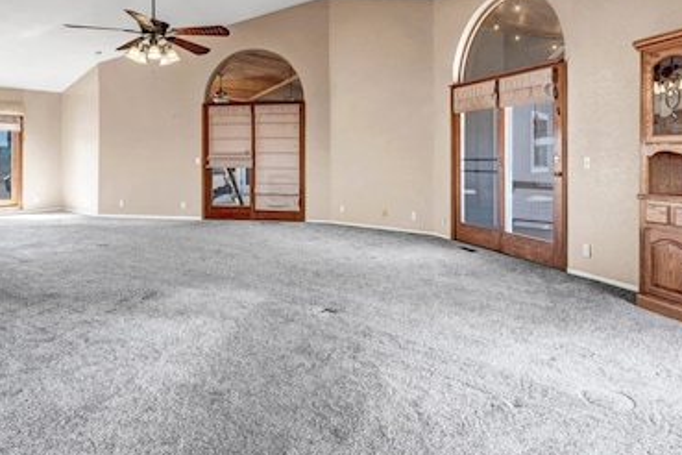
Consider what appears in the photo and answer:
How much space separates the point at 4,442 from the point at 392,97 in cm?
618

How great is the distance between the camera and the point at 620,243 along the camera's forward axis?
4.54 meters

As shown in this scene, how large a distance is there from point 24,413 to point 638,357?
10.1ft

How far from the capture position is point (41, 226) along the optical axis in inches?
326

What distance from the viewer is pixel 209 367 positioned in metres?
2.87

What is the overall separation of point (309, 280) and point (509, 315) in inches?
68.3

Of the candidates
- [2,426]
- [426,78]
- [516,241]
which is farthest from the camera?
[426,78]

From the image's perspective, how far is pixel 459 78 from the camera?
662 centimetres

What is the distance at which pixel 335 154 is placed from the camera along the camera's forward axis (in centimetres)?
796

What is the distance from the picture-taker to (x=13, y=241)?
6.82m

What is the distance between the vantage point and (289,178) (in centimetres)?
865

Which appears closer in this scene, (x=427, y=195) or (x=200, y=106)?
(x=427, y=195)

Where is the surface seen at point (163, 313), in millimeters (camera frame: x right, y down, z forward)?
(-1267, 593, 3790)

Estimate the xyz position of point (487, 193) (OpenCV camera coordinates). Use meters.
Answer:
(1.72, -0.43, 6.29)

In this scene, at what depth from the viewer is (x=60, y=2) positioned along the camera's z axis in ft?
21.3

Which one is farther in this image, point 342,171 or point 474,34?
point 342,171

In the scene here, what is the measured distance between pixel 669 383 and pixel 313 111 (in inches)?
250

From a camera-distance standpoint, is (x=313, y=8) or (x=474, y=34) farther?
(x=313, y=8)

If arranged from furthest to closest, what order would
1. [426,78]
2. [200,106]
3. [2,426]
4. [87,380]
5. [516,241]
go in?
1. [200,106]
2. [426,78]
3. [516,241]
4. [87,380]
5. [2,426]

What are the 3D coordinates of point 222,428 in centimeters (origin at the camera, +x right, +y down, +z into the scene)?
(-49, 81, 227)

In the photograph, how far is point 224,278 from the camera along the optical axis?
191 inches

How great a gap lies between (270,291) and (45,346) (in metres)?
1.72

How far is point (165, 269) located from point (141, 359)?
2.36 m
